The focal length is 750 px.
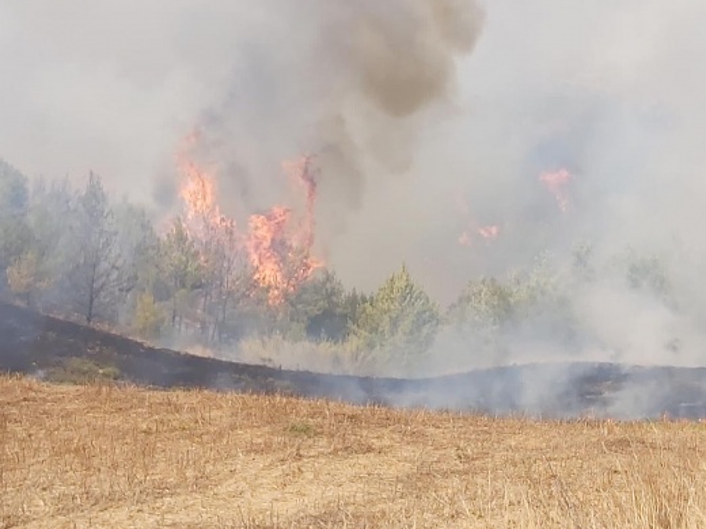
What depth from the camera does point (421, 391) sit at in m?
45.3

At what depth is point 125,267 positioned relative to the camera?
70.4m

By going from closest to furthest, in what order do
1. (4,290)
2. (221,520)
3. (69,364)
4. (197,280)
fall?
(221,520) → (69,364) → (4,290) → (197,280)

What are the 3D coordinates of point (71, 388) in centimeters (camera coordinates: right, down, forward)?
(-906, 400, 2432)

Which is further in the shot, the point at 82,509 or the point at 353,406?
the point at 353,406

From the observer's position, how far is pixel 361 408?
77.9 feet

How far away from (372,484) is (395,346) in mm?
50135

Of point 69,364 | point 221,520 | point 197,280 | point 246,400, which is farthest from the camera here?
point 197,280

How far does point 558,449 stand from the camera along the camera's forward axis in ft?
58.0

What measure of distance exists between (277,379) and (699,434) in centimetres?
2912

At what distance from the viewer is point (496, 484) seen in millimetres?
13244

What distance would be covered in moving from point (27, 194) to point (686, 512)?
63.3 meters

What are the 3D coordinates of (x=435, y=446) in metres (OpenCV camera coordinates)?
(1.99, 4.41, 18.08)

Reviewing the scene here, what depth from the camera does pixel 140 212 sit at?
261 feet

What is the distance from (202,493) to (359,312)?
60.2 metres

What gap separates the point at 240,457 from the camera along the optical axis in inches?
631

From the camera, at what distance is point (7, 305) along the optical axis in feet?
162

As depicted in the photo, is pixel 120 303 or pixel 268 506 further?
pixel 120 303

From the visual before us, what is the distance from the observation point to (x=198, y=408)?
69.0 feet

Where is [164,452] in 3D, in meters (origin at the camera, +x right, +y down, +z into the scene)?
(-4.01, 4.02, 16.11)

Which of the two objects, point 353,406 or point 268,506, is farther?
point 353,406

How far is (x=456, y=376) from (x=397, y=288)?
57.8ft

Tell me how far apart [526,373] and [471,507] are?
133ft
